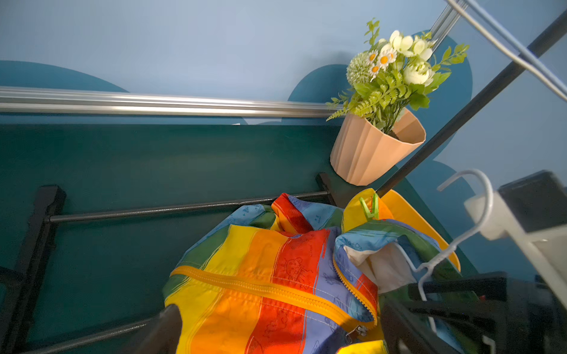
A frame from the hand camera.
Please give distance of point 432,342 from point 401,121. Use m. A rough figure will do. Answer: 0.60
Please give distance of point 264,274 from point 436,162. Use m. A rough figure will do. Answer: 0.66
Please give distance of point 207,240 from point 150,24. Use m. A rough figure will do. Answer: 0.39
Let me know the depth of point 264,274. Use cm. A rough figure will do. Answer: 25
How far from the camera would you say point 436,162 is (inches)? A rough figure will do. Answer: 25
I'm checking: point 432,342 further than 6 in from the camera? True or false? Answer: False.
